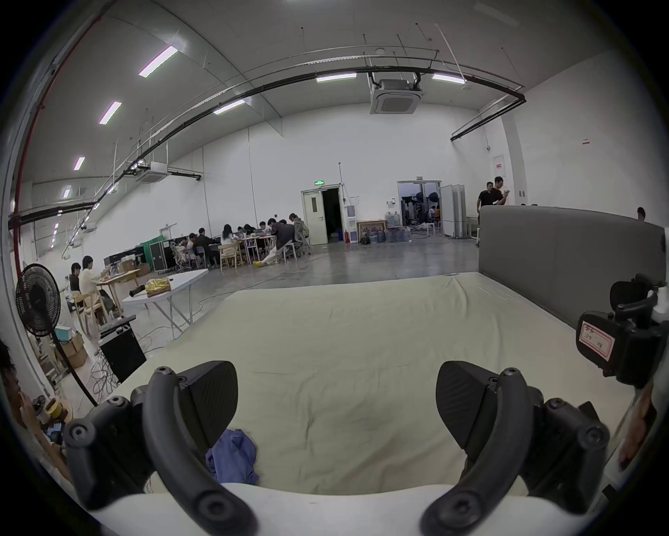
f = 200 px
Operator: How far away from the viewer does the spot at 328,388 sit (m)?
Robot: 0.5m
Operator: Guess how far the spot at 177,319 is from the lens. Report lengths in m.
Robot: 2.1m
Operator: how far away is the spot at 474,229 from the camera in this shot
Report lengths in m.
Robot: 5.7m
Operator: Which lies at the greater depth: the spot at 208,337 or the spot at 415,187?
Robot: the spot at 415,187
Operator: The spot at 273,154 is how far from the camera (m)?
Robot: 6.5m
Operator: So how far away from us is the spot at 376,203 in this picture (m)?
Robot: 6.7m
Operator: Straight-line distance, the spot at 415,187 to the spot at 208,337 (m)?
Robot: 7.7m
